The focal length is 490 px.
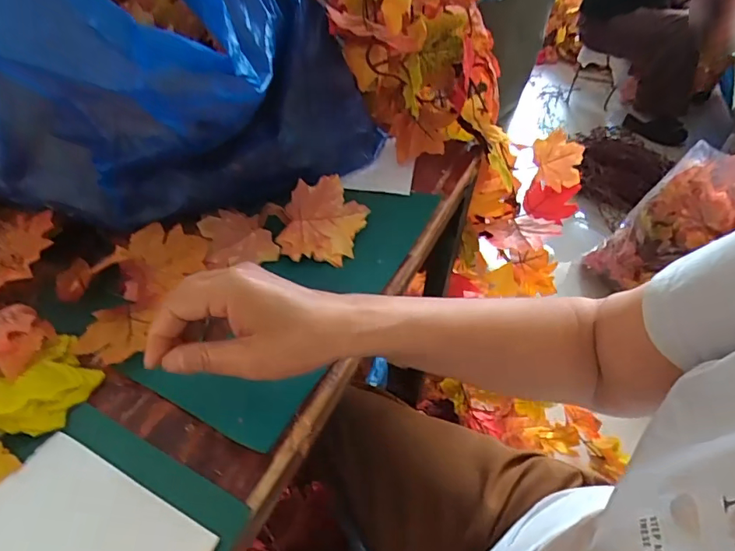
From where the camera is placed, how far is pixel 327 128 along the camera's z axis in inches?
20.07

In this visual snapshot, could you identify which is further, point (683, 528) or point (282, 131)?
point (282, 131)

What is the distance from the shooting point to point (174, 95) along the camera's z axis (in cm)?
33.9

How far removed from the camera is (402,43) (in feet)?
1.546

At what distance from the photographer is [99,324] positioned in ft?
1.299

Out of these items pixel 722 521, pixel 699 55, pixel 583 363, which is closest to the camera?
pixel 722 521

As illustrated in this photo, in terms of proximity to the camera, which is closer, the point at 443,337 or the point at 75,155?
the point at 443,337

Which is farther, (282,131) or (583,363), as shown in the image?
(282,131)

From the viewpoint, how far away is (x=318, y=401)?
36.5 centimetres

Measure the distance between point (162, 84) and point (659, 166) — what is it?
193.8cm

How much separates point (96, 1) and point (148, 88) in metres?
0.066

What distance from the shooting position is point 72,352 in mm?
373

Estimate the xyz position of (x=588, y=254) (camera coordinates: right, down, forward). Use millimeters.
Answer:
(654, -64, 1526)

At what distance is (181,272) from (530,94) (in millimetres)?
2225

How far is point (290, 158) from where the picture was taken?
1.566 feet

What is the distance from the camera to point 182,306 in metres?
0.290

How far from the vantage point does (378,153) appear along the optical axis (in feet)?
1.969

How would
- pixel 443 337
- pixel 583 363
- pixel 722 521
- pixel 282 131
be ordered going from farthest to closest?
pixel 282 131
pixel 583 363
pixel 443 337
pixel 722 521

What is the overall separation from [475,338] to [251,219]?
246mm

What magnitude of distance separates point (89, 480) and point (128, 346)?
9.9 cm

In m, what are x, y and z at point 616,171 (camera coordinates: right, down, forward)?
(0.863, -0.363, 1.792)

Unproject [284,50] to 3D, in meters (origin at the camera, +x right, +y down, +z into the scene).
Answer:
(-0.078, -0.209, 0.456)

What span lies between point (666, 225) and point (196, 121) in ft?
4.184
